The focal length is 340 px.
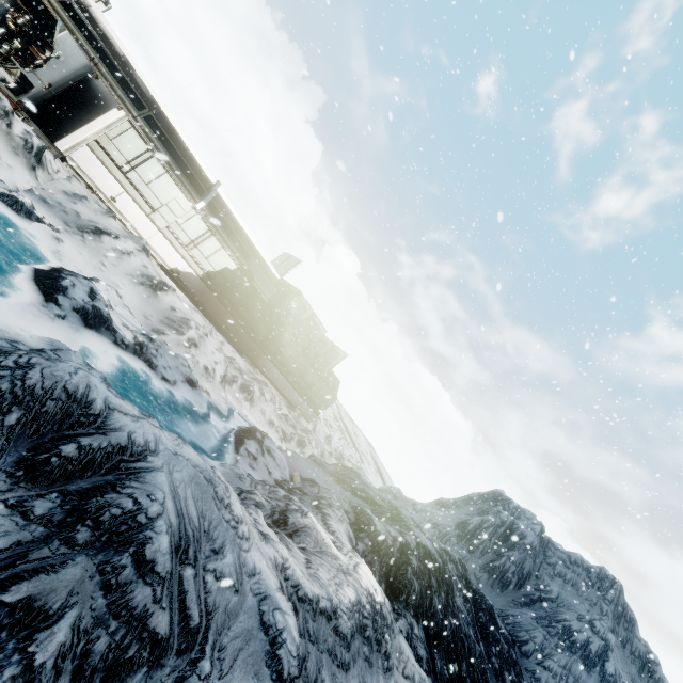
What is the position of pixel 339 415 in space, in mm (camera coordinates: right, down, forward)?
(-228, 10561, 48625)

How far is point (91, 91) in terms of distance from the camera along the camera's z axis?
12.1 meters

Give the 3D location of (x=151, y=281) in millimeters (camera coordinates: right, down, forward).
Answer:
(-6458, -2044, 11578)

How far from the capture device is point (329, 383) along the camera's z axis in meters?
23.0

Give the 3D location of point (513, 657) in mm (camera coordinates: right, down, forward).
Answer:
(9597, 17619, 19016)

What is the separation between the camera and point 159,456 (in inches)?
108

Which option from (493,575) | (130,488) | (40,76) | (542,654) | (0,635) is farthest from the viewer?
(493,575)

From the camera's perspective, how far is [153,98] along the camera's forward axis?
15000 millimetres

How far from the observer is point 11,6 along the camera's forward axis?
15.8 m

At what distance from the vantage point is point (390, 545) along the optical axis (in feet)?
35.6

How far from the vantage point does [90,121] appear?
488 inches

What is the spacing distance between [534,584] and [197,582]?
33.1m

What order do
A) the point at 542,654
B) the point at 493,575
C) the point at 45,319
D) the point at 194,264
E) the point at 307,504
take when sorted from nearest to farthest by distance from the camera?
the point at 45,319 → the point at 307,504 → the point at 194,264 → the point at 542,654 → the point at 493,575

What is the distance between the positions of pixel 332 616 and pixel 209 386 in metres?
9.12

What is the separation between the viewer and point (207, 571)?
2461 mm

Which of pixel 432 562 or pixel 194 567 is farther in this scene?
pixel 432 562

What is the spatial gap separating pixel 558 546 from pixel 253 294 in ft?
109

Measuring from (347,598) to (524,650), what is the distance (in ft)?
80.6

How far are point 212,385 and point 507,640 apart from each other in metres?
22.3

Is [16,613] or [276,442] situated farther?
[276,442]

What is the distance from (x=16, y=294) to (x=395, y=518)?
44.3 ft

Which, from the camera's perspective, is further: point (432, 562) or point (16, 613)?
point (432, 562)

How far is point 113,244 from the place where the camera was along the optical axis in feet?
35.6
